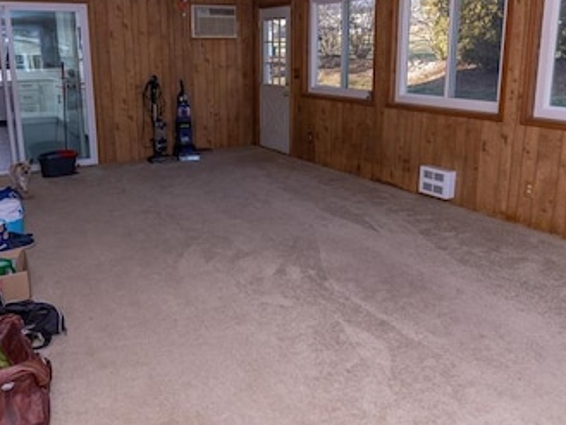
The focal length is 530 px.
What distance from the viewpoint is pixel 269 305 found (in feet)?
10.6

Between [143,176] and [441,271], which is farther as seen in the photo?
[143,176]

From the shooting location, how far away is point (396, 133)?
222 inches

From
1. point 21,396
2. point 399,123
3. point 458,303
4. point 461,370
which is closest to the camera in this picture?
point 21,396

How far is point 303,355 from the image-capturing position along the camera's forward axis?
274 centimetres

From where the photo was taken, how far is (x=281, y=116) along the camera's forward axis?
740 centimetres

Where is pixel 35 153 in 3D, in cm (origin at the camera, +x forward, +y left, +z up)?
(663, 326, 78)

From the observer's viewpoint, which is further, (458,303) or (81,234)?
(81,234)

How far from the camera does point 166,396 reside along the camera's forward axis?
7.89 feet

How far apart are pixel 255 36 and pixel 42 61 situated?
3.00 meters

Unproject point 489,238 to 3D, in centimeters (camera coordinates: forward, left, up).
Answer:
(433, -162, -18)

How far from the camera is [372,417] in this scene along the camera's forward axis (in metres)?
2.32

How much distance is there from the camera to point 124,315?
3.07m

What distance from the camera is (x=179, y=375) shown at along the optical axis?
8.37ft

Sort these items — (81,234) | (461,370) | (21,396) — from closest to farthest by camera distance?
(21,396)
(461,370)
(81,234)

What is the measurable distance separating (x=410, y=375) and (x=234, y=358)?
84 cm

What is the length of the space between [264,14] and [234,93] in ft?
4.00

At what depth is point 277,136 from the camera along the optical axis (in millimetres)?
7548

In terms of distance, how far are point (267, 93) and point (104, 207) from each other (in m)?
3.42

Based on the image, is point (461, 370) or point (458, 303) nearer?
point (461, 370)

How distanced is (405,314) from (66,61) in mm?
5431

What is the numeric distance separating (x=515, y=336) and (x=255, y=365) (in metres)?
1.39

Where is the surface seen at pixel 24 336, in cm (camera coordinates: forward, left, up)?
(257, 128, -60)
